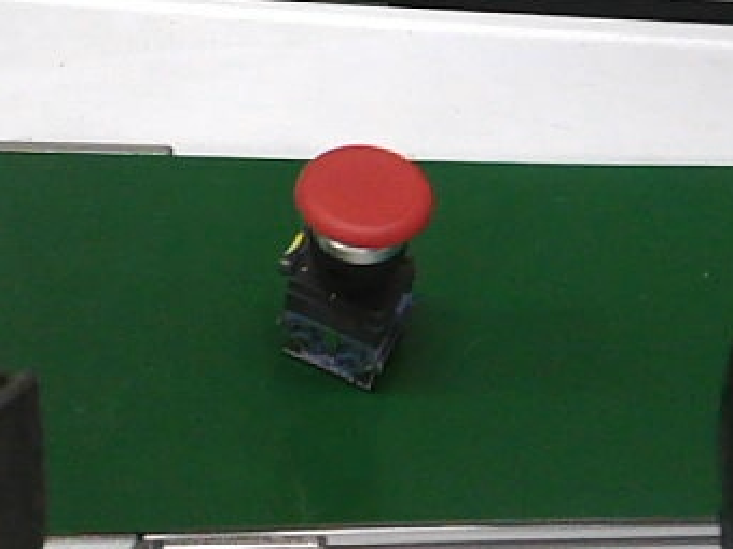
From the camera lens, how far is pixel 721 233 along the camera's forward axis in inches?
15.60

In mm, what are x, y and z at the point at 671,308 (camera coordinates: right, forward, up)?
(107, 371, -12)

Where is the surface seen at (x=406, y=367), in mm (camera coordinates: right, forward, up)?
(13, 344, -30)

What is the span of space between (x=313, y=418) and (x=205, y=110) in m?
0.226

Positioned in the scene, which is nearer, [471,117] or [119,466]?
[119,466]

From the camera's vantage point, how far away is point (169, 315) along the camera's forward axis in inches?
13.75

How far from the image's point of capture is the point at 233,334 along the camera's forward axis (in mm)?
347

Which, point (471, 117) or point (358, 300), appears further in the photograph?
point (471, 117)

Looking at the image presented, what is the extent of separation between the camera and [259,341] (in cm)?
34.6

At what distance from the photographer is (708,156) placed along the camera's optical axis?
1.718 feet

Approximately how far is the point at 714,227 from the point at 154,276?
208 millimetres

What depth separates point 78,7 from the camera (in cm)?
54.5

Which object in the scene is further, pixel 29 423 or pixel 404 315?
pixel 404 315

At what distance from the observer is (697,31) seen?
58.7cm

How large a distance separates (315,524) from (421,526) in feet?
0.100

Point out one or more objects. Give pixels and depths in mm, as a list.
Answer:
- red button [361, 259]: 298 mm

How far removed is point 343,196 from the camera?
0.948 ft

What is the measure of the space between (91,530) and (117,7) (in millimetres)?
331
